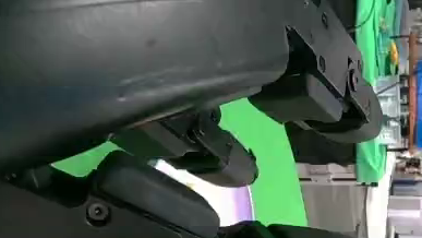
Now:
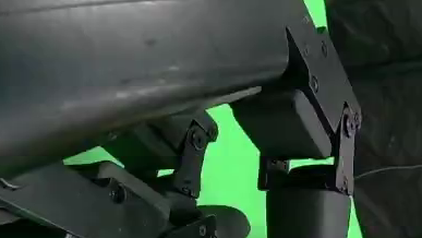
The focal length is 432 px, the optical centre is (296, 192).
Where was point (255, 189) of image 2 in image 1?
hidden
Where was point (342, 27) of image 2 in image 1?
out of view
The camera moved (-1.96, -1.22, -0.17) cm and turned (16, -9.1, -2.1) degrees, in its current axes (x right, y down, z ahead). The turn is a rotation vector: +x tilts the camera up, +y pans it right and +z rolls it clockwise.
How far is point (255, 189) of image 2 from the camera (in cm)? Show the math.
Match in image 1: hidden, so can't triangulate
Depth ≈ 34.6 cm
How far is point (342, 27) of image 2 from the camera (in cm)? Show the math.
Match in image 1: out of view, so can't triangulate
Depth ≈ 87.5 cm
